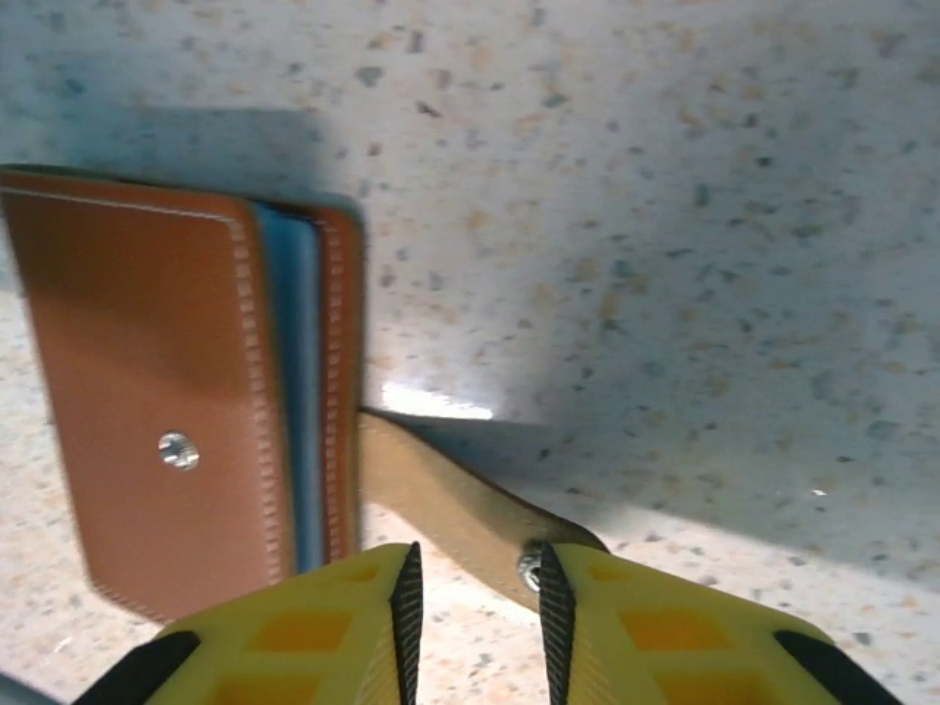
**Question:** the card holder at pixel (x=197, y=326) relative to the jaws, all three axes please
Reply in plain English.
**Answer:** Looks like 5.0 cm to the left, 3.3 cm up and 2.5 cm forward.

